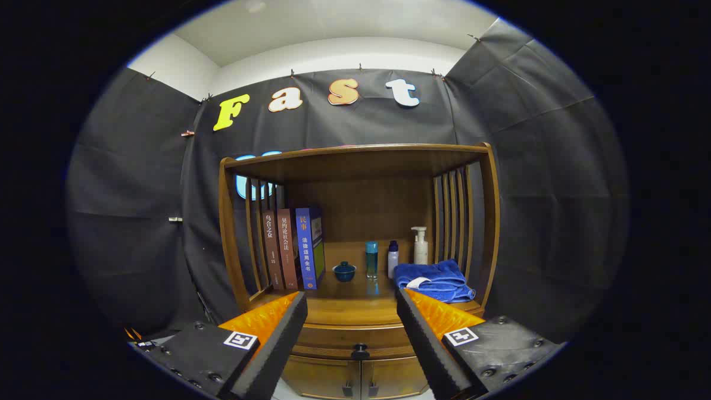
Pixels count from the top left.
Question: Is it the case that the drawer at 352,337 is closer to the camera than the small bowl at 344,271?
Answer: yes

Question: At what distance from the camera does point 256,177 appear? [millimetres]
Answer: 466 mm

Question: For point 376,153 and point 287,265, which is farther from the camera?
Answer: point 287,265

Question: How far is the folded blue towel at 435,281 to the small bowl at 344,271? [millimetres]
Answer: 273 mm

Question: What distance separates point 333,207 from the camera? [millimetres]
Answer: 678 mm

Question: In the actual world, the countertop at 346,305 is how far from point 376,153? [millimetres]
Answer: 391 mm

